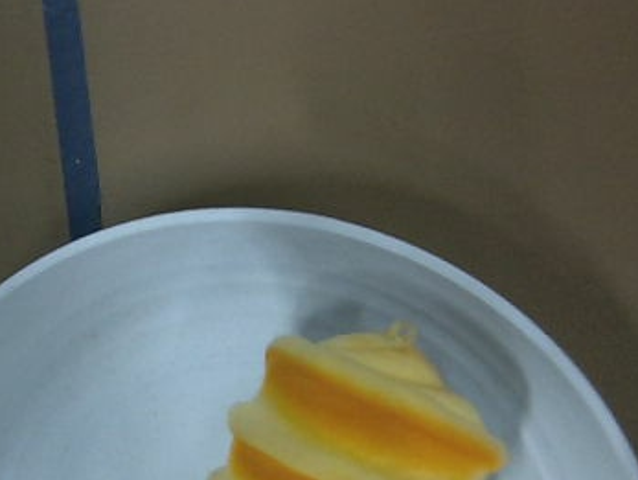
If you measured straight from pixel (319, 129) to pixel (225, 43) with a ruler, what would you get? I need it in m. 0.033 m
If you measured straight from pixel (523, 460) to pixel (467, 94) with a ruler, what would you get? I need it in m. 0.092 m
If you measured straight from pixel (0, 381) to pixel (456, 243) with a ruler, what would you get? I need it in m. 0.125 m
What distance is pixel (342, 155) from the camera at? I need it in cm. 22.3 cm
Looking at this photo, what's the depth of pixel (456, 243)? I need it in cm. 22.2 cm
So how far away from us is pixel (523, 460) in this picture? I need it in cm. 21.8 cm
